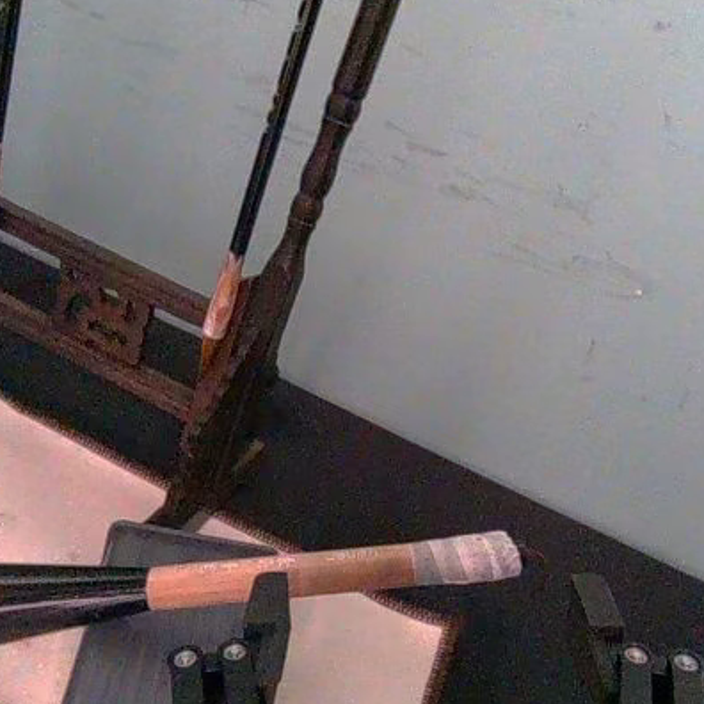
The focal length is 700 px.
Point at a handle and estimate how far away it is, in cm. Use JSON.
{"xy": [475, 559], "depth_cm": 21.4}
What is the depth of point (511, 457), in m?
0.471
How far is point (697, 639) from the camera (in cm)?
39.9
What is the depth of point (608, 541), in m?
0.456
